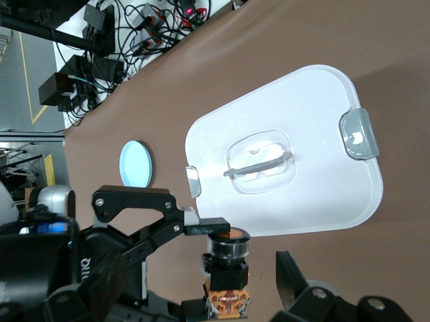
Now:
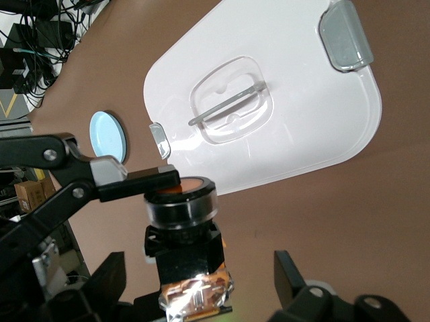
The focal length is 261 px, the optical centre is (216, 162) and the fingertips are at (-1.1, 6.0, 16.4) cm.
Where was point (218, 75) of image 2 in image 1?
[253, 139]
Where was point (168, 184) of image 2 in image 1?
[223, 231]
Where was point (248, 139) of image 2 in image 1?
[271, 195]
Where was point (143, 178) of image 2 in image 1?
[210, 225]
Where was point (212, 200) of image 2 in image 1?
[247, 245]
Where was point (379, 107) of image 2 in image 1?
[380, 190]
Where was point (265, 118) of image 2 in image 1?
[288, 181]
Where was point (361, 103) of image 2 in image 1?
[366, 185]
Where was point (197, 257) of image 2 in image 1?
[233, 278]
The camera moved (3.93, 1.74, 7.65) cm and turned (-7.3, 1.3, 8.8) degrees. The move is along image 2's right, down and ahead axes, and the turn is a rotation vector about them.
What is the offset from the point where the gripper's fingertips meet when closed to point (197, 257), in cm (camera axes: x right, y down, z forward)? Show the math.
In image 1: (233, 278)
Lens distortion: small
With the camera's turn undone = (233, 278) rotated by (7.3, -1.3, -8.8) degrees = (241, 237)
Parallax in x = 241 - 197 = 44 px
Pixels from centre = 241 - 216 = 25 px
Depth = (focal length * move right - pixels from centre * move ahead) / parallax = (261 * 3.93 - 25 * 7.65) / 44 = (1025.73 - 191.25) / 44 = 834.48 / 44 = 19.0 cm
Right of the camera = (x - centre x) * depth / focal length = (197 - 216) * 19.0 / 261 = -1.4 cm
Down from the camera = (y - centre y) * depth / focal length = (257 - 162) * 19.0 / 261 = 6.9 cm
Offset = (right, down, depth) - fingertips = (-1.4, 6.9, 19.0) - (-1.1, 6.0, 16.4) = (-0.3, 0.9, 2.6) cm
If I closed now, would that point be between the fingertips? no
